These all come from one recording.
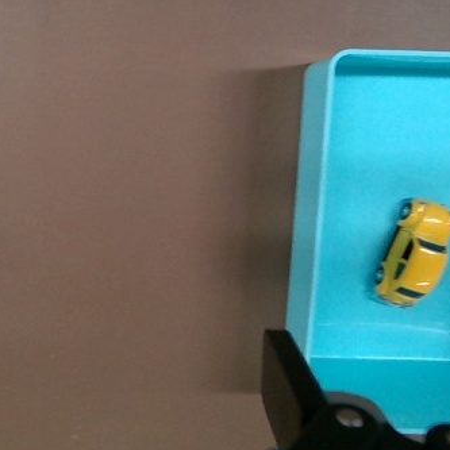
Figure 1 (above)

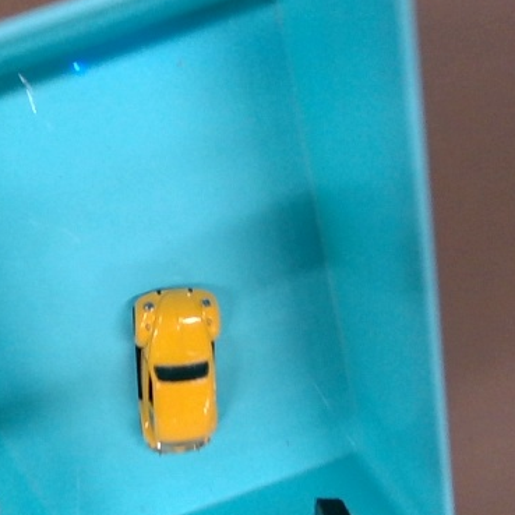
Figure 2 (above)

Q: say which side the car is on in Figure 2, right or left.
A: left
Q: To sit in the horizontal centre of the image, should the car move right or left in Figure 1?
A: left
